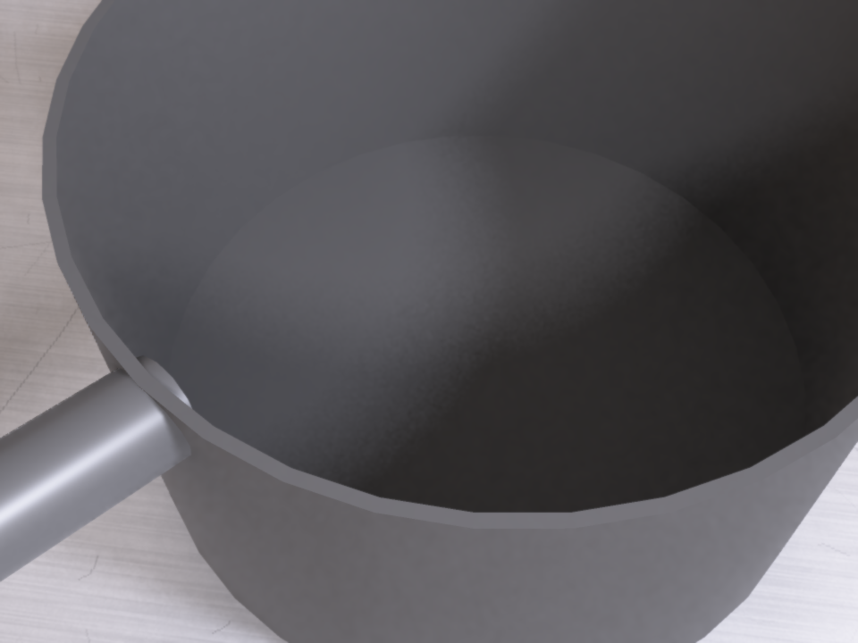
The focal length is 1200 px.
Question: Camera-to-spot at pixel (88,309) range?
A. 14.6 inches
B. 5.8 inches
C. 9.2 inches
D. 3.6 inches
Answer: C. 9.2 inches

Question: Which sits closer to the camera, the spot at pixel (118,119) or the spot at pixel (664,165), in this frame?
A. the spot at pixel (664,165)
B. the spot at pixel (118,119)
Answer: B. the spot at pixel (118,119)

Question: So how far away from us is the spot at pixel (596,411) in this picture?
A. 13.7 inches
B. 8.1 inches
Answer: A. 13.7 inches

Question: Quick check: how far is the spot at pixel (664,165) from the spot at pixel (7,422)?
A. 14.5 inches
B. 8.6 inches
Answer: B. 8.6 inches

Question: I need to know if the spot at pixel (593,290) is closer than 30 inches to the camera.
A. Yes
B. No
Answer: A. Yes

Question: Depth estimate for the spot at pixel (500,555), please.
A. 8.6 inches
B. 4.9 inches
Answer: A. 8.6 inches

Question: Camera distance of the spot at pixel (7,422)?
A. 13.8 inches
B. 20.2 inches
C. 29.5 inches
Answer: A. 13.8 inches

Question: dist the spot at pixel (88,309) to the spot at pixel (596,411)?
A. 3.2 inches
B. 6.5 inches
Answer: B. 6.5 inches

